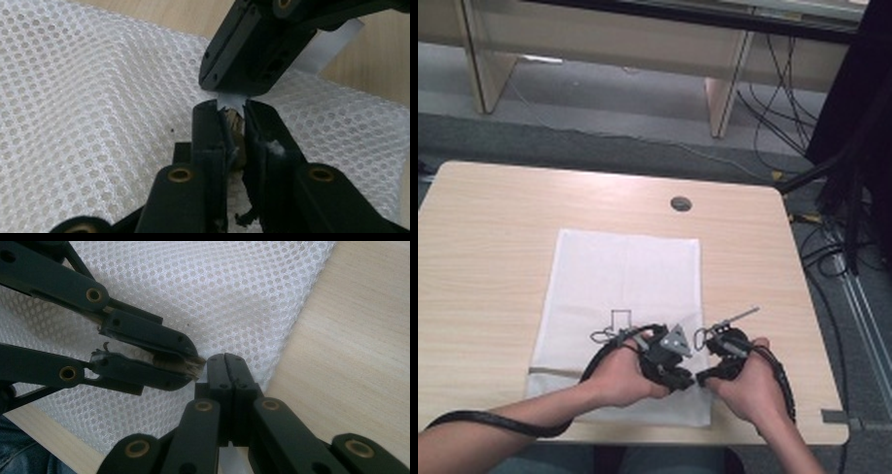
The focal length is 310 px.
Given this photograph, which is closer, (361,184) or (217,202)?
(217,202)

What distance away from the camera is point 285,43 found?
0.091 metres

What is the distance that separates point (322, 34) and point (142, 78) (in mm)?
71

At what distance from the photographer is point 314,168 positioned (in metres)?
0.071

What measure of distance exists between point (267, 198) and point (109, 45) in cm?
8.5

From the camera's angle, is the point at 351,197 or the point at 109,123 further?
the point at 109,123

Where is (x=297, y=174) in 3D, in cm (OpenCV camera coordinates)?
(2.1, 1.3, 6.9)

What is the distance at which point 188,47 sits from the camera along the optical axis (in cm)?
12.7

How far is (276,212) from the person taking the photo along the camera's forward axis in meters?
0.077

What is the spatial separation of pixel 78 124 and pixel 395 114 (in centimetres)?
11.5

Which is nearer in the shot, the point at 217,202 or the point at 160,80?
the point at 217,202

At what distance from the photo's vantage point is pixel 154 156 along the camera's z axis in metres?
0.094

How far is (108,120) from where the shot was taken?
10.5cm

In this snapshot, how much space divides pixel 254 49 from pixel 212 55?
2.0 centimetres

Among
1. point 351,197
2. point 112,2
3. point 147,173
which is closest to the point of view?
point 351,197

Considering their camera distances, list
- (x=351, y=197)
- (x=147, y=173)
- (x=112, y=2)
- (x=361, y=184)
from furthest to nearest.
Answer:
(x=112, y=2) > (x=361, y=184) > (x=147, y=173) > (x=351, y=197)

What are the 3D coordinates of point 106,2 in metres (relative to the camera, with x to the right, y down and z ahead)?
(-0.045, -0.052, 0.137)

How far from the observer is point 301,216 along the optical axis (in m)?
0.067

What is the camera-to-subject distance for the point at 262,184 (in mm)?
77

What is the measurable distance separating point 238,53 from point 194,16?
56 millimetres

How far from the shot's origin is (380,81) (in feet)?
0.460

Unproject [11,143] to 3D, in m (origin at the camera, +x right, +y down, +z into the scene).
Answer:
(-0.066, 0.009, 0.105)

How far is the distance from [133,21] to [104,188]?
0.070 meters
